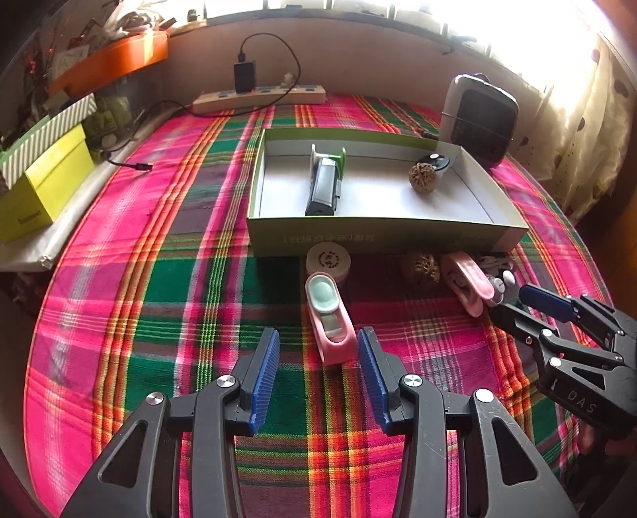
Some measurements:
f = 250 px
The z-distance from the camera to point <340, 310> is 123 mm.
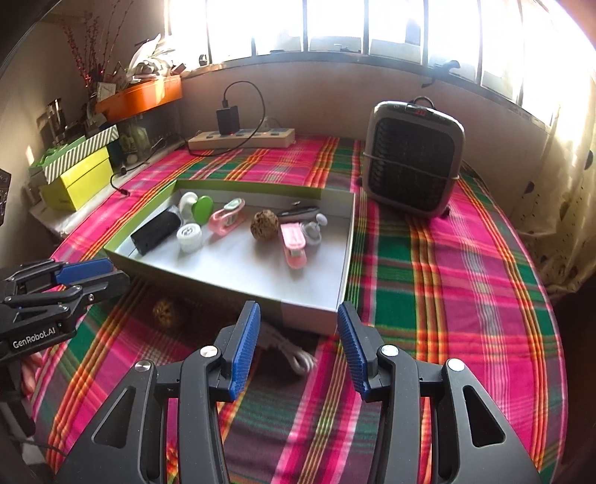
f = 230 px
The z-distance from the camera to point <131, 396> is 49 mm.
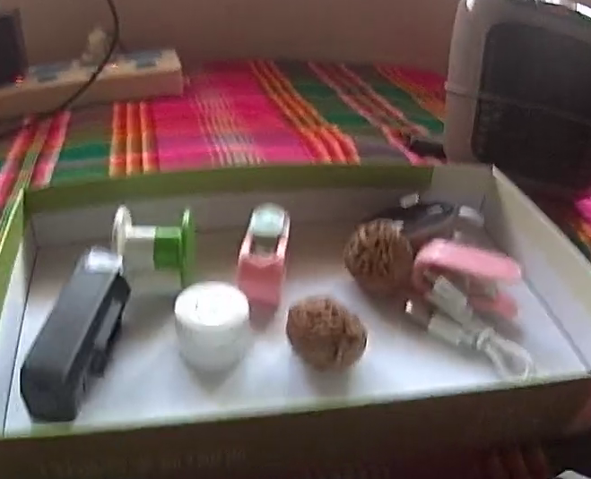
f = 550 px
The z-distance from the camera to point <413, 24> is 588 mm.
